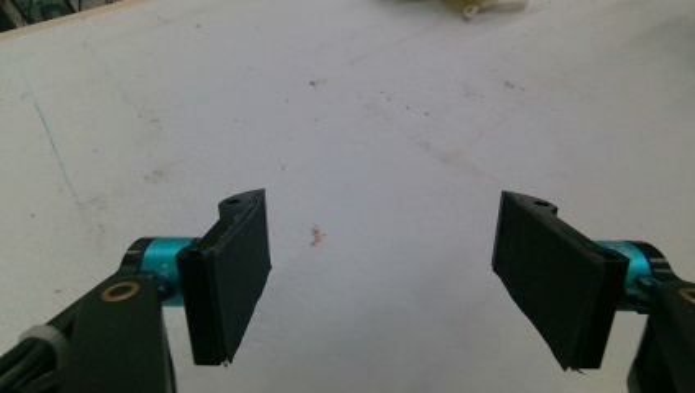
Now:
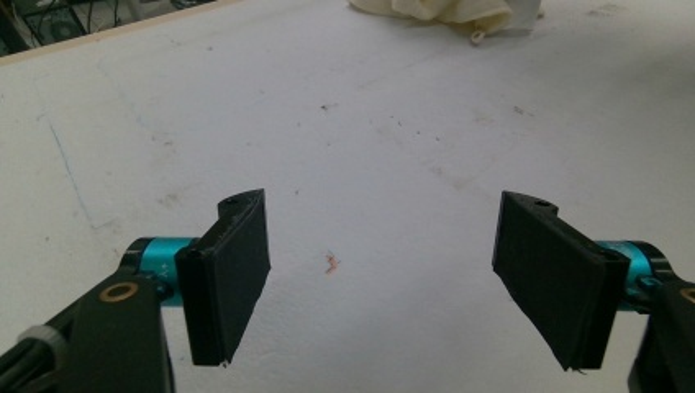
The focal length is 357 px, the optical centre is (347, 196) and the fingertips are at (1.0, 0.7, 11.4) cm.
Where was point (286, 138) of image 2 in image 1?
[273, 114]
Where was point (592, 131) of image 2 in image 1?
[584, 105]
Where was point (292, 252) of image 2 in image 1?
[277, 226]
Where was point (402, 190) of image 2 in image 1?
[389, 165]
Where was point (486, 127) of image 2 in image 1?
[476, 101]
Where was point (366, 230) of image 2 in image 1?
[352, 204]
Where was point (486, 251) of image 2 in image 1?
[479, 237]
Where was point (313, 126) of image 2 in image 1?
[302, 102]
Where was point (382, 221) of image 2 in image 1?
[369, 196]
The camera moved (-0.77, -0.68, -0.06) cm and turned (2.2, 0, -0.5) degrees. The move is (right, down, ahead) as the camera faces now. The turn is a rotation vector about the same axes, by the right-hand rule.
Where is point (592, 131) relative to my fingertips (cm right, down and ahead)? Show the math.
In image 1: (584, 105)
Lens distortion: small
With the camera's turn undone = (584, 105) rotated by (-2.2, 0, 0.5) degrees = (583, 122)
Shift in x = 583 − 592 = -9 px, too small to triangulate
Estimated depth ≈ 24.9 cm
Right of the camera ≈ 17.3 cm
Down from the camera ≈ -4.6 cm
Offset = (right, down, depth) − fingertips = (17.3, -4.6, 24.9) − (1.0, 0.7, 11.4) = (16.3, -5.3, 13.5) cm
Between the fingers? no
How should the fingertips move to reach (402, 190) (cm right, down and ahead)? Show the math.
In image 1: (389, 165)
Lens distortion: small
With the camera's turn undone = (389, 165) rotated by (-2.2, 0, 0.5) degrees = (389, 179)
Shift in x = 389 − 402 = -13 px
Pixels from centre = 389 − 347 = 42 px
Depth = (focal length × move right − pixels from centre × move ahead) / shift = (357 × (-0.77) − 42 × (-0.06)) / (-13) = (-274.89 − (-2.52)) / (-13) = -272.37 / (-13) = 21.0 cm
Right of the camera = (x − centre x) × depth / focal length = (402 − 347) × 21.0 / 357 = 3.2 cm
Down from the camera = (y − centre y) × depth / focal length = (190 − 196) × 21.0 / 357 = -0.4 cm
Offset = (right, down, depth) − fingertips = (3.2, -0.4, 21.0) − (1.0, 0.7, 11.4) = (2.2, -1.1, 9.6) cm
Between the fingers? no
